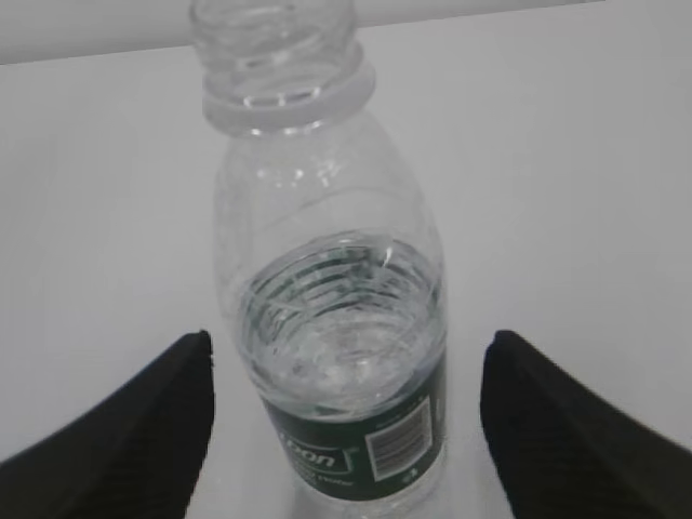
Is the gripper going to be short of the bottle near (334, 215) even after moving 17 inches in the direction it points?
nope
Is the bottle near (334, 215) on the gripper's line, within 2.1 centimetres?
nope
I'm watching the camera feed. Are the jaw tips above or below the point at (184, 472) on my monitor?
above
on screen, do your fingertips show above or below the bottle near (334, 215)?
below
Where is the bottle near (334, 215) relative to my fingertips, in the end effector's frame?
left by 0.1 inches, down by 1.7 inches, forward by 7.6 inches
